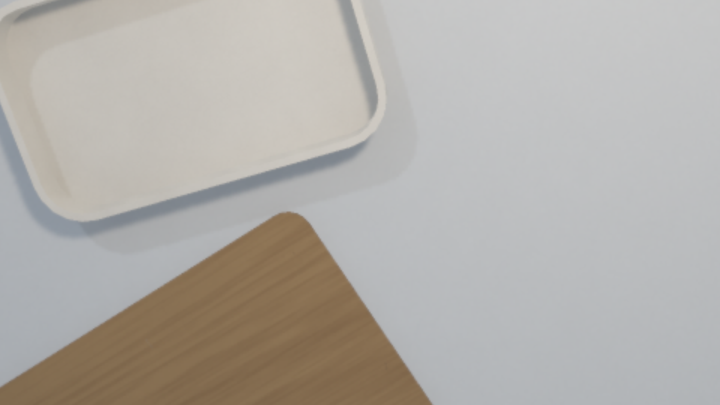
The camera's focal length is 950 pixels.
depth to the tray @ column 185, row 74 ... 38.1 cm
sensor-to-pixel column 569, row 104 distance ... 37.8 cm
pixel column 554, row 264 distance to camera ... 39.4 cm
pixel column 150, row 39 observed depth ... 37.8 cm
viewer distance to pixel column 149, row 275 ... 40.6 cm
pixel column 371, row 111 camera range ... 38.0 cm
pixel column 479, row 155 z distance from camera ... 38.5 cm
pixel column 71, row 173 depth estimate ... 39.4 cm
